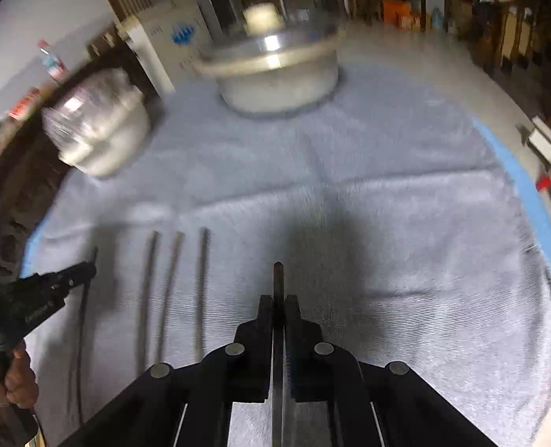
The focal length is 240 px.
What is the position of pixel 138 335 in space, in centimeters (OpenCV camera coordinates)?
(-12.8, 10.2, 18.1)

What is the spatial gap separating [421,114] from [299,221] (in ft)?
0.762

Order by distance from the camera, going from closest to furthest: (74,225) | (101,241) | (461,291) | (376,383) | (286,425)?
(376,383), (286,425), (461,291), (101,241), (74,225)

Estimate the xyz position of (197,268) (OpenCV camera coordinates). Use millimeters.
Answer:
(-69, 40, 205)

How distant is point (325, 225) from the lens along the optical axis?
20.1 cm

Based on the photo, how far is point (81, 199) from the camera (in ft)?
1.086

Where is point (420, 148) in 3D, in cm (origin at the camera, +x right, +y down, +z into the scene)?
(16.0, -8.6, 22.6)

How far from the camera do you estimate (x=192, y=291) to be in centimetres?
19.4

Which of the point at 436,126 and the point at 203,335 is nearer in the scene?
the point at 203,335

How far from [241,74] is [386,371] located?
11.61 inches

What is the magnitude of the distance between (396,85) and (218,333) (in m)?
0.410

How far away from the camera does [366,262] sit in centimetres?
17.6

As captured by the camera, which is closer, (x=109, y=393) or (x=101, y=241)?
(x=109, y=393)

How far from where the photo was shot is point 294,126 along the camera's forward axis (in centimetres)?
28.3

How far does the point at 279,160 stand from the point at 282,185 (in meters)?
0.037

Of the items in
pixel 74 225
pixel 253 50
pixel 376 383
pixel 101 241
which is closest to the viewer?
pixel 376 383

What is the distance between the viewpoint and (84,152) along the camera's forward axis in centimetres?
26.1

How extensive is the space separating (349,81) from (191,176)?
0.930ft

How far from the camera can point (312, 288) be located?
0.175 meters

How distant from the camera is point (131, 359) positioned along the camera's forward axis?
0.556 ft

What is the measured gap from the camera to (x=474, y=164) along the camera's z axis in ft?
0.655

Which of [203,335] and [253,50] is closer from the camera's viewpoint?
[203,335]

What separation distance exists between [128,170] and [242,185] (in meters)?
0.219
